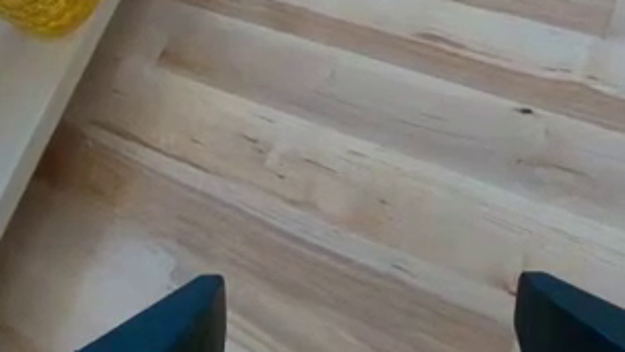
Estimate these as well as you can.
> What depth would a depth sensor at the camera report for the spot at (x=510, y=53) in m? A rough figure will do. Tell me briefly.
From where the picture was taken, the spot at (x=510, y=53) is about 0.33 meters away.
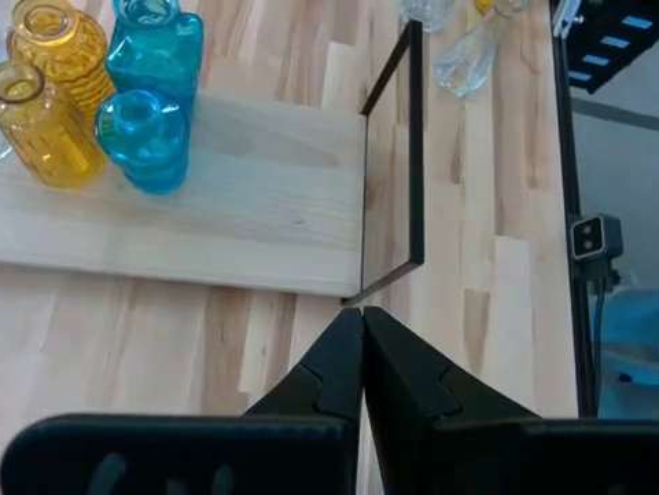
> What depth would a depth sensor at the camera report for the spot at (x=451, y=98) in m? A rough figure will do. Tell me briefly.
From where the picture was taken, the spot at (x=451, y=98) is about 0.57 meters away.
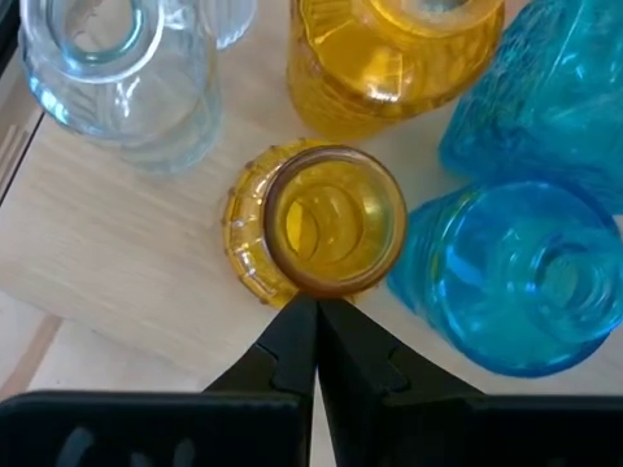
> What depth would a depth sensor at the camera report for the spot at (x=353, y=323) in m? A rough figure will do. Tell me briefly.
From where the picture was taken, the spot at (x=353, y=323) is about 0.08 meters away.
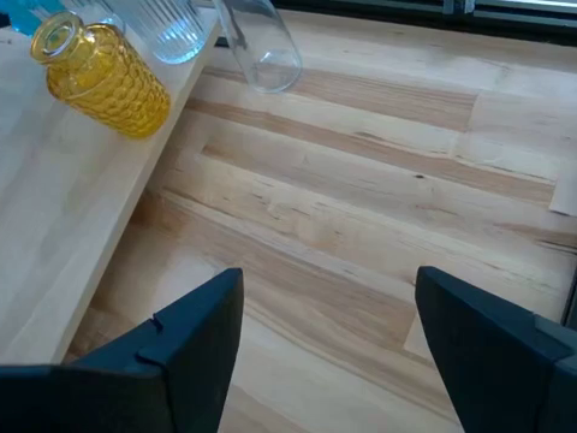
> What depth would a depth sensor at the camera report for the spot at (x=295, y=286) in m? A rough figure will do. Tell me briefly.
From where the picture was taken, the spot at (x=295, y=286) is about 0.32 meters away.
